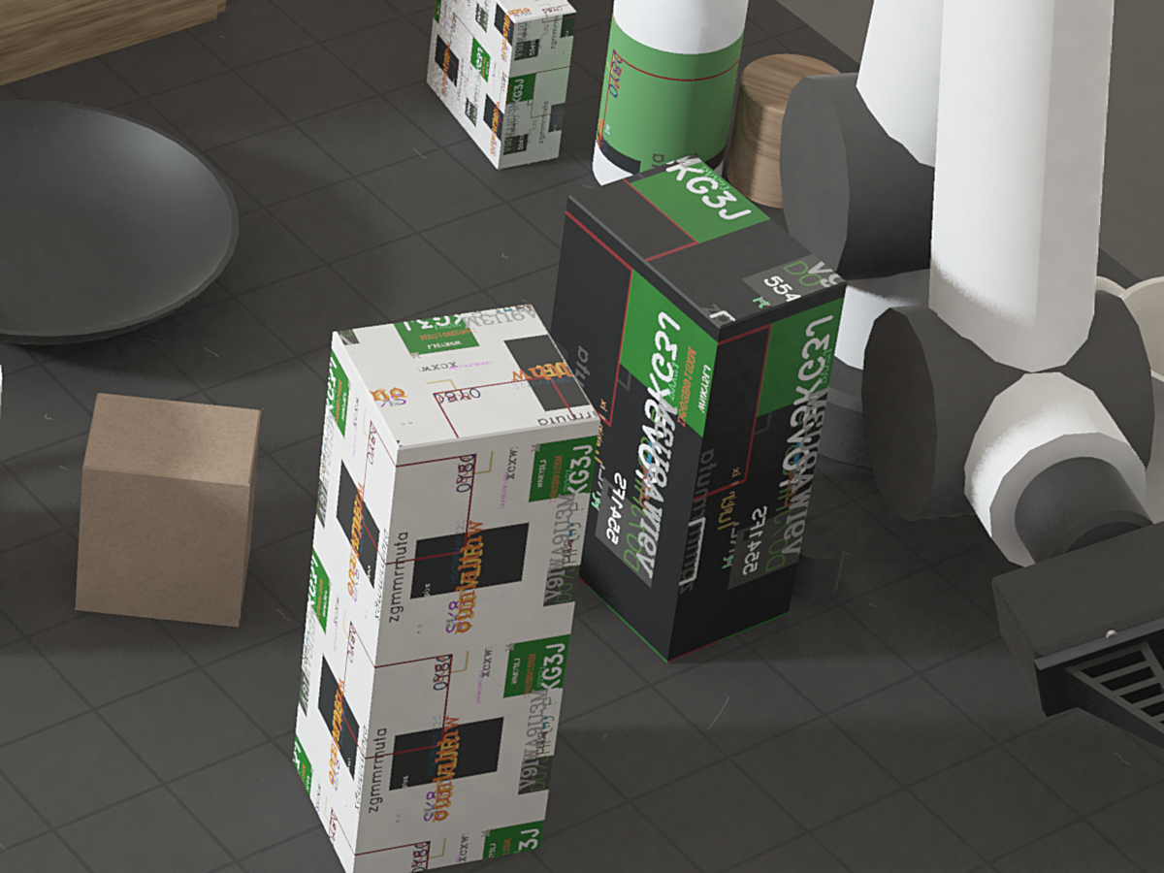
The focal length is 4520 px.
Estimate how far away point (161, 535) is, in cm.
171.7
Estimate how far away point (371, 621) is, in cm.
156.9
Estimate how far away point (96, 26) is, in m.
2.04
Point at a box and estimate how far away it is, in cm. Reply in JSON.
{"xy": [167, 509], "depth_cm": 170.9}
